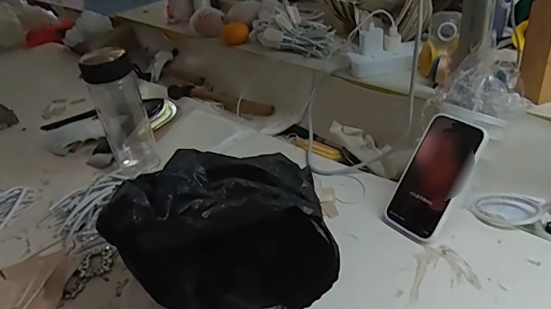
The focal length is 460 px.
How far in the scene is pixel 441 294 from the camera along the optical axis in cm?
54.0

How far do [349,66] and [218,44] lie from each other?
439 mm

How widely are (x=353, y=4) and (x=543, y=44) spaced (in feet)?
1.510

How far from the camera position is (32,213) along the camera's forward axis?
76.7cm

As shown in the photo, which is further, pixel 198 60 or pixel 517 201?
pixel 198 60

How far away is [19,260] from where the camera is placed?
675 millimetres

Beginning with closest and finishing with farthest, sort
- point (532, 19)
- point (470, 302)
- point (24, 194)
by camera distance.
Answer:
point (470, 302), point (532, 19), point (24, 194)

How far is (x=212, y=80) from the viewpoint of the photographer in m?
1.210

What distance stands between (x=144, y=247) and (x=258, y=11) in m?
0.861

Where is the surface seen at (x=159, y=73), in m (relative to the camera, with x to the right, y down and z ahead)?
(-0.334, -0.232, 1.315)

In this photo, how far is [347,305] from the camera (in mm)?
538

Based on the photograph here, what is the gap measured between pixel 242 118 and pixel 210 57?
0.855 ft

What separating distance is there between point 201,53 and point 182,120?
30.3cm

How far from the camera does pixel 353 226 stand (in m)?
0.650

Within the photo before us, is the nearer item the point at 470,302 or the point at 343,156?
the point at 470,302

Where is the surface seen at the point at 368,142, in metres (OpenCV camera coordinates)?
(0.171, -0.022, 0.839)

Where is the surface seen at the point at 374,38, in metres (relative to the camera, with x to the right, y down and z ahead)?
(0.193, -0.226, 0.888)

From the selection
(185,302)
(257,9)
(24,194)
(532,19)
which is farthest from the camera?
(257,9)

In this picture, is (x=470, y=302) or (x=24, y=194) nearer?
(x=470, y=302)

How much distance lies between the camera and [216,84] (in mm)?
1204

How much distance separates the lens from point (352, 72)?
2.959 feet

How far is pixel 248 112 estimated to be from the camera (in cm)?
105.0

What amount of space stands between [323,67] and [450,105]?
35.5 centimetres
